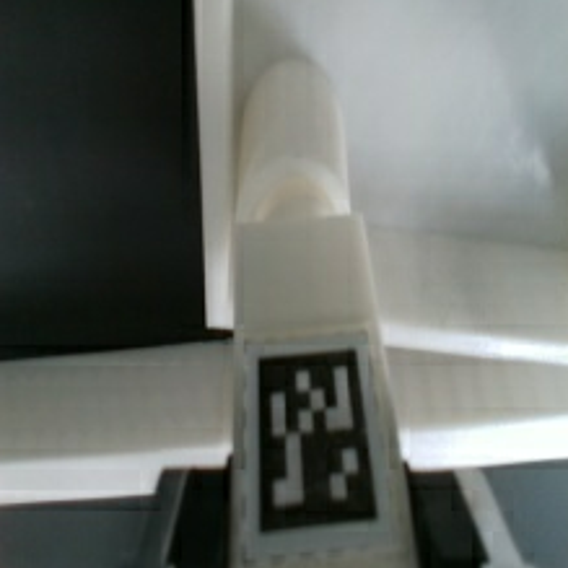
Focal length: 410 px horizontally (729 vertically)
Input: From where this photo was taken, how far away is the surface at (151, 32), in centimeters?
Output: Somewhere near 12.0 cm.
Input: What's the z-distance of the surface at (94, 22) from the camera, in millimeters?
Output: Around 119 mm.
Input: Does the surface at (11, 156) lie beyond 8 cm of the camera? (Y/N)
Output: Y.
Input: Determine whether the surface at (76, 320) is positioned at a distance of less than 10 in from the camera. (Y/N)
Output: Y.
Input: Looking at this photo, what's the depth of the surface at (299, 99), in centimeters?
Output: It's 11.6 cm away.
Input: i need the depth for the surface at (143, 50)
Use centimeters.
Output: 12.3 cm, roughly.
